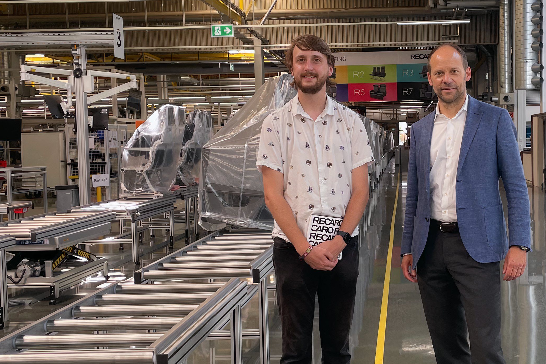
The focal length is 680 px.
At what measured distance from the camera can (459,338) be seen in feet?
8.61

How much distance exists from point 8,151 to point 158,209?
535 centimetres

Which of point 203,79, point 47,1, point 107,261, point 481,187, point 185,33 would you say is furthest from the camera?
point 203,79

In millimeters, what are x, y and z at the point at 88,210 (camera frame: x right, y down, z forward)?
(-1821, 281, 6818)

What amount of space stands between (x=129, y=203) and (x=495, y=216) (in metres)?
5.65

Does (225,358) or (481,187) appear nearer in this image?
(481,187)

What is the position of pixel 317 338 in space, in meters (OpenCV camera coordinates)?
(0.29, 1.00, 4.33)

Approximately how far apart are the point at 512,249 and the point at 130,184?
6691mm

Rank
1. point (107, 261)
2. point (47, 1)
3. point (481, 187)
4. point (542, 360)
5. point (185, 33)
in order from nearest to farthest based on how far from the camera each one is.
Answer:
point (481, 187) < point (542, 360) < point (107, 261) < point (47, 1) < point (185, 33)

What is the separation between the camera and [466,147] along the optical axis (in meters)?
2.43

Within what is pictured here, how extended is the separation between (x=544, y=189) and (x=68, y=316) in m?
13.1

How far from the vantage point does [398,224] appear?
35.1 feet

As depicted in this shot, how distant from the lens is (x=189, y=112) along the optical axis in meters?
9.81

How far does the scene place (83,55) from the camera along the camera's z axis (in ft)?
29.1

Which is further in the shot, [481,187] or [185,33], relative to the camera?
[185,33]

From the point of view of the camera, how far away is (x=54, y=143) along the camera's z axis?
45.9 feet

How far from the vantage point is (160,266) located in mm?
3811

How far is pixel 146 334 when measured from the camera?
2.40m

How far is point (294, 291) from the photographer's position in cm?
252

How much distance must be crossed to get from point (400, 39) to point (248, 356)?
14893mm

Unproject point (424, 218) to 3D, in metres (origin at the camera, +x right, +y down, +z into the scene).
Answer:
(0.57, 0.14, 2.55)

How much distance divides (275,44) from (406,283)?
42.2ft

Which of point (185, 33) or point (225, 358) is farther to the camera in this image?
point (185, 33)
